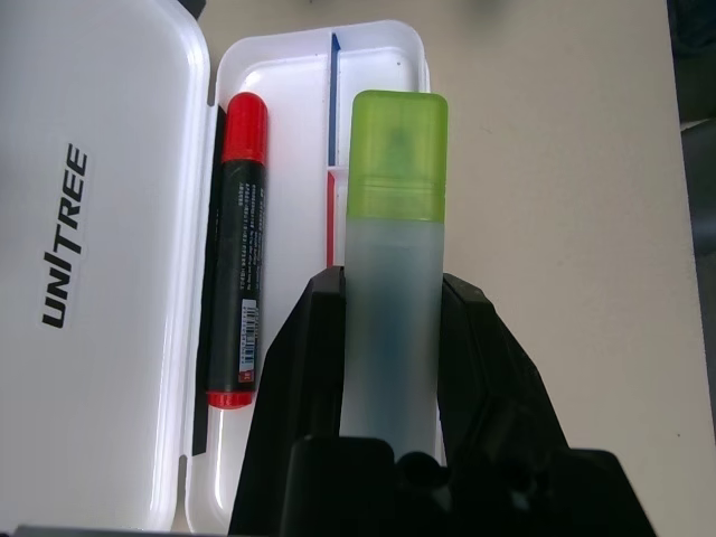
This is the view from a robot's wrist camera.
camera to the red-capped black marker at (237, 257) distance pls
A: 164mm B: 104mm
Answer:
A
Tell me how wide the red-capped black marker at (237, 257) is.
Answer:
16mm
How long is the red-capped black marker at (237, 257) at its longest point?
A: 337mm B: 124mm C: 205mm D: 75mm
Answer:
B
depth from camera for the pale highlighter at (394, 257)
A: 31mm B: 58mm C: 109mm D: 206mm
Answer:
C
